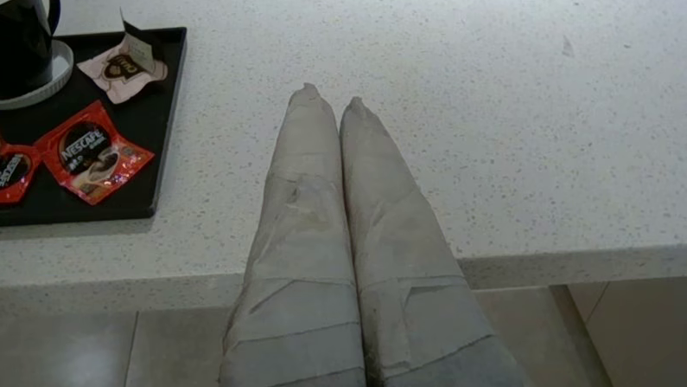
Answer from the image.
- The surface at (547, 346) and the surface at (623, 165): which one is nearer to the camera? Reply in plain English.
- From the camera's viewpoint, the closer of the surface at (547, 346) and the surface at (623, 165) is the surface at (623, 165).
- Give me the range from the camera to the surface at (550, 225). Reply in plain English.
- The range from the camera to the surface at (550, 225) is 37.8 centimeters.
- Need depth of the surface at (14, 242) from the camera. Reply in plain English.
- From the viewpoint of this photo, the surface at (14, 242) is 35.6 centimeters away.
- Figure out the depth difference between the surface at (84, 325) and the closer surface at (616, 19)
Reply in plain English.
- Compared with the surface at (616, 19), the surface at (84, 325) is farther from the lens by 67.0 centimeters.
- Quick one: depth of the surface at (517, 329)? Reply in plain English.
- The surface at (517, 329) lies at roughly 125.6 centimeters from the camera.
